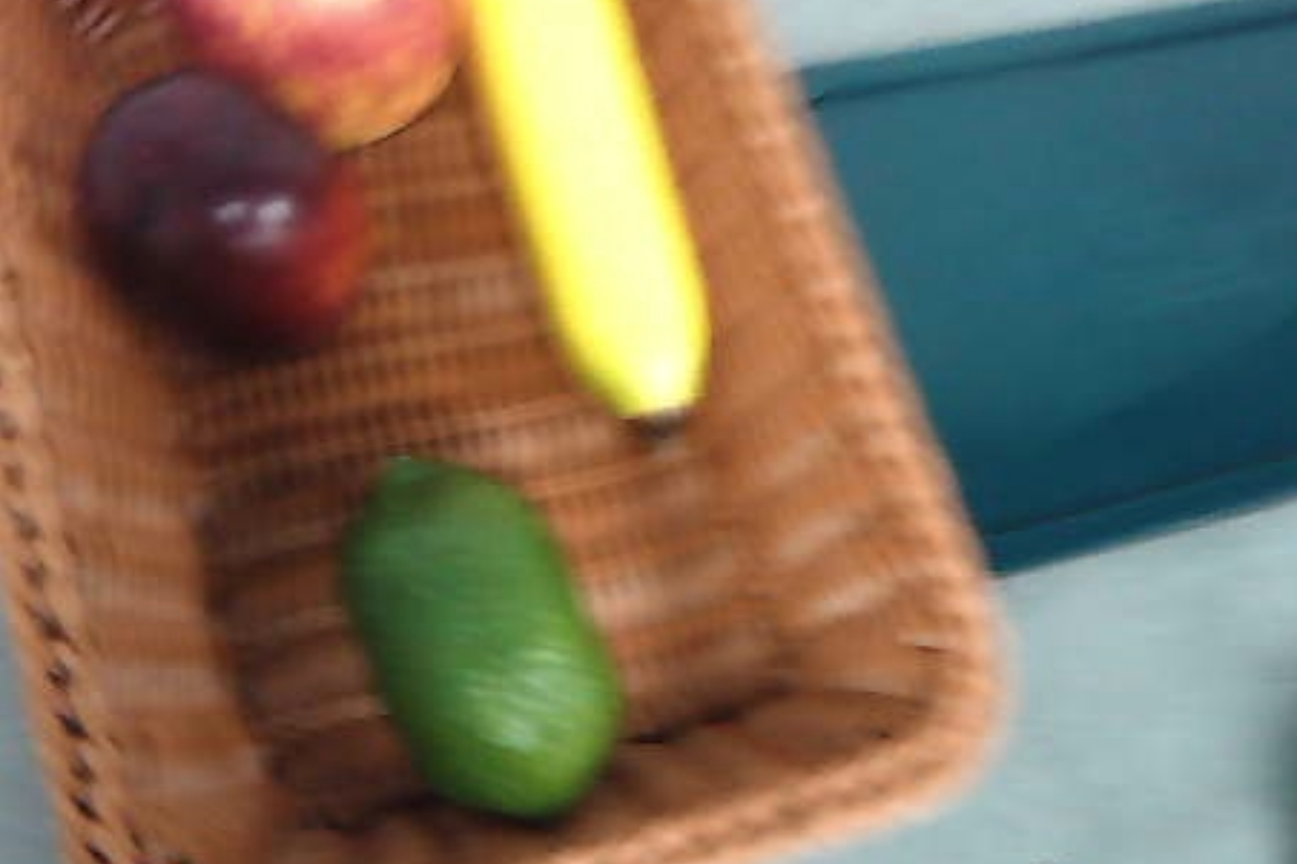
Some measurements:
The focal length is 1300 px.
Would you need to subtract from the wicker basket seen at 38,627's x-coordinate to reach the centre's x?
No.
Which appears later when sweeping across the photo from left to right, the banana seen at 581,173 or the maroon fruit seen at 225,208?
The banana.
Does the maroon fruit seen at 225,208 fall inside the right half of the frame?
No.
